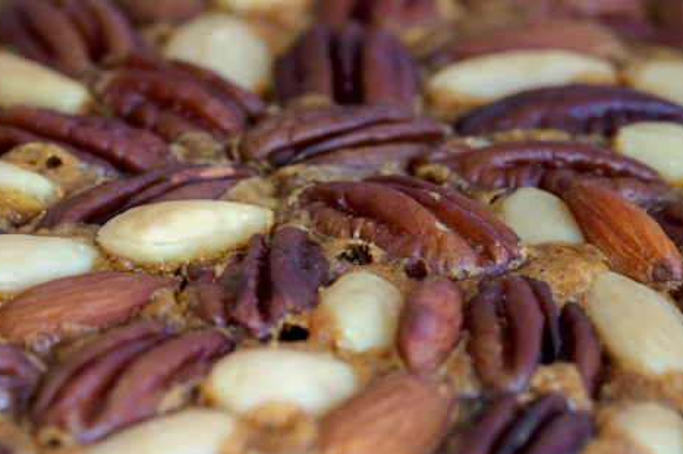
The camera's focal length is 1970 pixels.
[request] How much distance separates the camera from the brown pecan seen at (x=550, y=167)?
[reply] It's 257 millimeters away.
